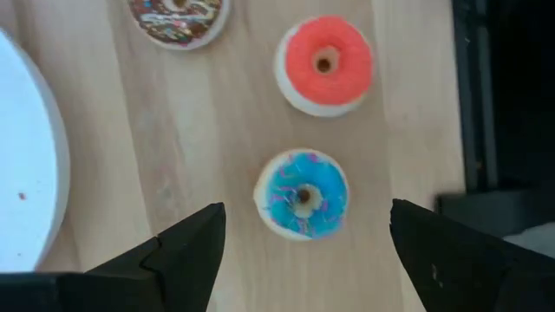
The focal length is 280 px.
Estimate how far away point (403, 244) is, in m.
0.095
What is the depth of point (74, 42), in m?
0.146
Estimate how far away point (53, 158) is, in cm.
12.9
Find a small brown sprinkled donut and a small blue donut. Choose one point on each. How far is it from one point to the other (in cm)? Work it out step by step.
Small brown sprinkled donut: pixel (182, 22), depth ≈ 13.2 cm
Small blue donut: pixel (301, 191), depth ≈ 14.5 cm
Difference across the image ≈ 9.9 cm
Depth difference = 14.5 − 13.2 = 1.3 cm
Distance = √(difference across the image² + depth difference²) = √(9.9² + 1.3²) = 10.0 cm
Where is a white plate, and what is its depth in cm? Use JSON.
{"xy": [33, 142], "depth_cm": 14.3}
